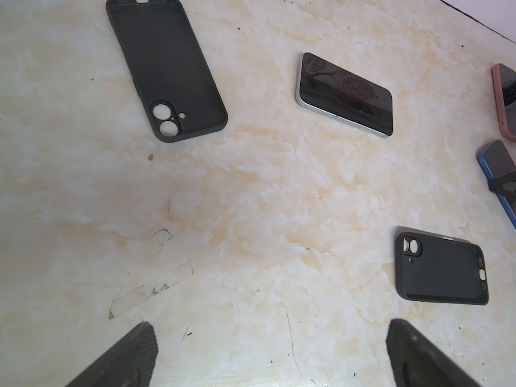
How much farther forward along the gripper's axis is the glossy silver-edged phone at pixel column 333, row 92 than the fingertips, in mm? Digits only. 273
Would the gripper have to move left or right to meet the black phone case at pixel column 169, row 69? left
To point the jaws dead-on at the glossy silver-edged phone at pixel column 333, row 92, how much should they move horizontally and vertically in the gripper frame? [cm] right: 8.4, up: 5.9
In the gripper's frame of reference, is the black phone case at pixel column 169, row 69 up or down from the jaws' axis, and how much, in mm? up: 85
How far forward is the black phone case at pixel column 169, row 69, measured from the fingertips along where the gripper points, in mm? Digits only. 217
